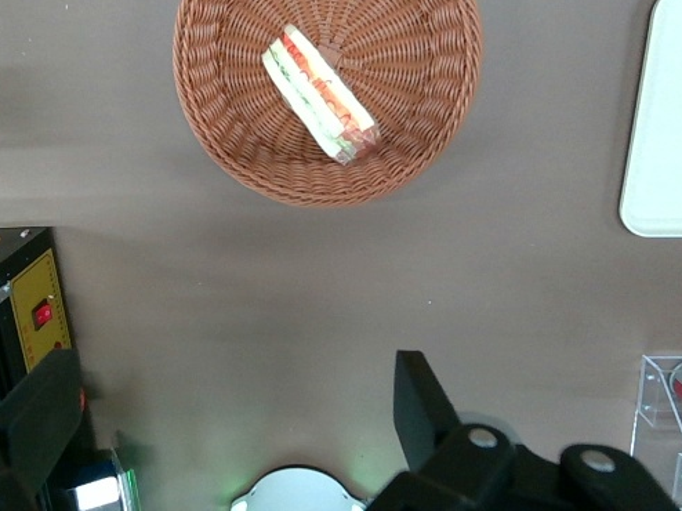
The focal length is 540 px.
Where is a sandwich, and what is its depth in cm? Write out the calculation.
Pixel: (318, 93)
Edges: (295, 113), (338, 78)
Size in pixels = sqrt((338 - 295)**2 + (113 - 78)**2) = 55 px
True size ~ 5.0 cm
Distance from the camera = focal length * true size / size in pixels = 540 * 5.0 / 55 = 49.1 cm
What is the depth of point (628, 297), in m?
0.616
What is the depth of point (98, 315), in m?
0.677
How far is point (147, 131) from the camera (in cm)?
60.2
